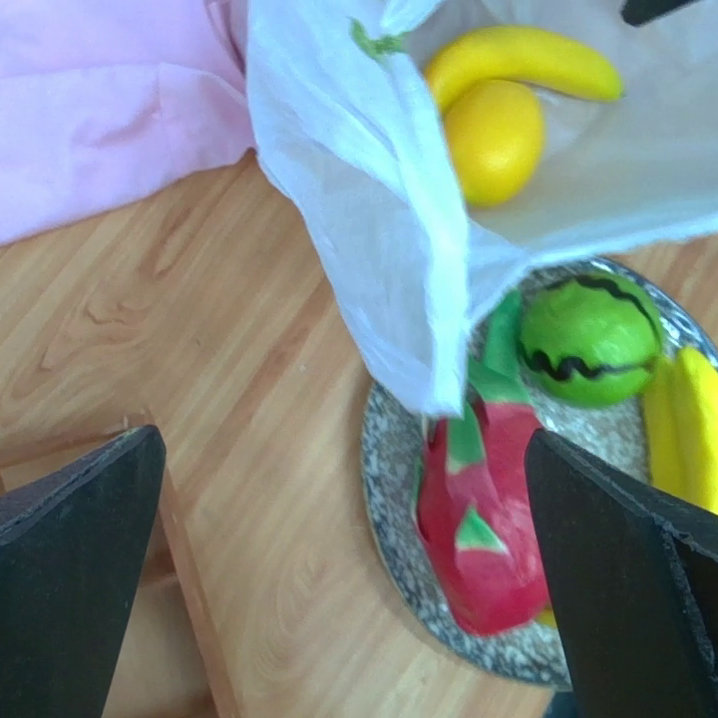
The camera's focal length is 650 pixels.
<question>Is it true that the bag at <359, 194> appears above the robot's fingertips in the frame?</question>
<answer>Yes.</answer>
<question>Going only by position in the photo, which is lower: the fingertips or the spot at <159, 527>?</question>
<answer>In the photo, the spot at <159, 527> appears lower than the fingertips.</answer>
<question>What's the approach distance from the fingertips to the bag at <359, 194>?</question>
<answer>11.1 centimetres from the fingertips.</answer>
